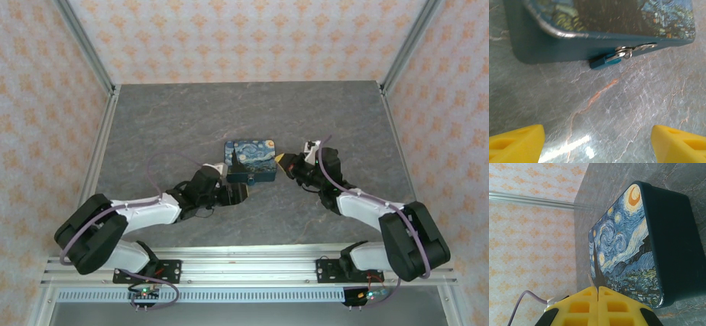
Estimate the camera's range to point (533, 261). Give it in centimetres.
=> 71.9 centimetres.
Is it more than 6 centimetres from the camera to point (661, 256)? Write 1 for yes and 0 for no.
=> 1
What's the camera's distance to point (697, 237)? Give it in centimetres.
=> 14.7 centimetres.
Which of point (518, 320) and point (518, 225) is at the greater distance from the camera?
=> Point (518, 225).
